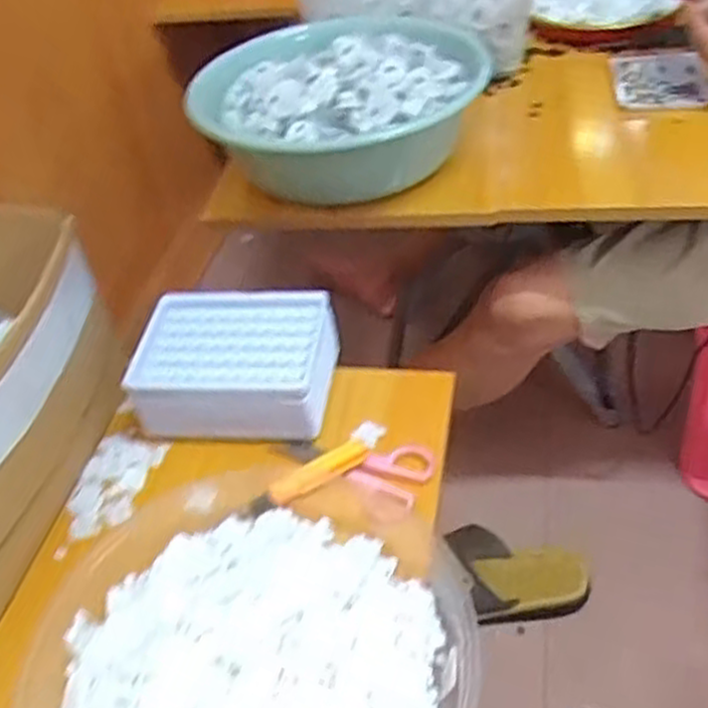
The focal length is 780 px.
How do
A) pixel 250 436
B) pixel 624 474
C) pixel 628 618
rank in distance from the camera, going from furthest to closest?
pixel 624 474 → pixel 628 618 → pixel 250 436

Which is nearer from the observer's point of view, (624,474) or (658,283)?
(658,283)

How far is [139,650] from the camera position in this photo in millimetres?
426

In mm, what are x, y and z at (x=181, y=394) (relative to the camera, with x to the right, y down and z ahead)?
(-117, 27, 532)

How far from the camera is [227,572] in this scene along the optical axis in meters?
0.460

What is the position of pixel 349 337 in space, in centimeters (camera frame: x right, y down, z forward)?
(-0.8, -3.0, 144.7)

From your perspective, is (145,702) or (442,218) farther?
(442,218)

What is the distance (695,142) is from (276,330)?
524 millimetres

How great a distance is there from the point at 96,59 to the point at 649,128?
30.14 inches

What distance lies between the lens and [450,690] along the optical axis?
39.9 cm

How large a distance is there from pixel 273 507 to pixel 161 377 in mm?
123

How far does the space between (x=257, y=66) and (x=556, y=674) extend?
0.754 m

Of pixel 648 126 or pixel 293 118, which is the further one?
pixel 648 126

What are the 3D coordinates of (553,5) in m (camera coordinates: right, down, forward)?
(0.247, -0.432, 0.960)

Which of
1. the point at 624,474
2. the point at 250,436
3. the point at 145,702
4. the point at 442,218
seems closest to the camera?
the point at 145,702

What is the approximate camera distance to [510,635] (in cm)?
94.3

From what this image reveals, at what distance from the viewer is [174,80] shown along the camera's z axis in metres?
1.251

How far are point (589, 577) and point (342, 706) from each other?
2.128 ft

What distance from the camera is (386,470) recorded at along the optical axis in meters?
0.522

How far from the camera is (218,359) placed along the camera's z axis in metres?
0.550

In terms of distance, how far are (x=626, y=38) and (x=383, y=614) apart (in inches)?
31.35

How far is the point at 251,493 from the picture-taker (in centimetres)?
51.3

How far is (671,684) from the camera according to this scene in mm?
884
